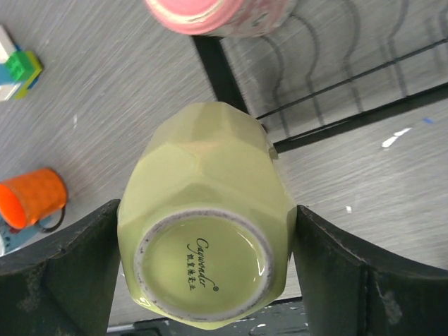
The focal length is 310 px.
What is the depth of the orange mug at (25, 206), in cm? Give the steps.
Physical size ≈ 11.6 cm
Endpoints: (1, 214), (67, 193)
Size in the image = sqrt((67 - 1)^2 + (214 - 193)^2) = 69 px
Depth = focal length * physical size / size in the image = 310 * 11.6 / 69 = 52.1 cm
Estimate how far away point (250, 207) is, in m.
0.10
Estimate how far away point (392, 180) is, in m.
0.30
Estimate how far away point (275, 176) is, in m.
0.12
